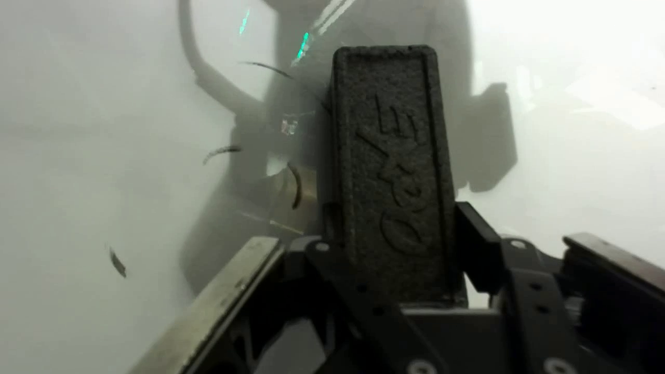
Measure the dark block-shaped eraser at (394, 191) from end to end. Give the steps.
Physical size ≈ 11.0 cm
Edge pixels: (377, 46), (407, 302)
Size in the image = sqrt((407 - 377)^2 + (302 - 46)^2) = 258 px
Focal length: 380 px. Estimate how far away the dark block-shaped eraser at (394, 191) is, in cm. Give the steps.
Distance from the camera = focal length * physical size / size in the image = 380 * 11.0 / 258 = 16.2 cm
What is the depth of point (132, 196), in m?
0.175
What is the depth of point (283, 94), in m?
0.192
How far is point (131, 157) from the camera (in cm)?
17.7
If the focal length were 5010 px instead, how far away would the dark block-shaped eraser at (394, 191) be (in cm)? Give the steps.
Distance from the camera = focal length * physical size / size in the image = 5010 * 11.0 / 258 = 213.6 cm
